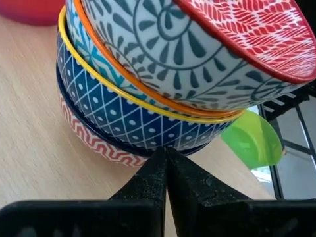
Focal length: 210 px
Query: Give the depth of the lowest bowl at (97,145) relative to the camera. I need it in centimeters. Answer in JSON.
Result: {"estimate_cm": 12.0}
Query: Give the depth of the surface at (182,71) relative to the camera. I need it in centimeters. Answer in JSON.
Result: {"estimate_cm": 7.7}
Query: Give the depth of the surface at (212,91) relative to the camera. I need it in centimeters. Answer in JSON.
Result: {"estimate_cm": 8.2}
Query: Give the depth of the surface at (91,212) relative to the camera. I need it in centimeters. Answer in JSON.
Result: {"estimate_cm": 3.4}
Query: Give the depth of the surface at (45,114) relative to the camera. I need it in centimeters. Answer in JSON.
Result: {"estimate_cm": 15.9}
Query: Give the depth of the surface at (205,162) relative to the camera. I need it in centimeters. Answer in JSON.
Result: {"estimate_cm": 20.0}
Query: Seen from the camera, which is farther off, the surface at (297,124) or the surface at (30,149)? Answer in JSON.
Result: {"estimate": "surface at (297,124)"}
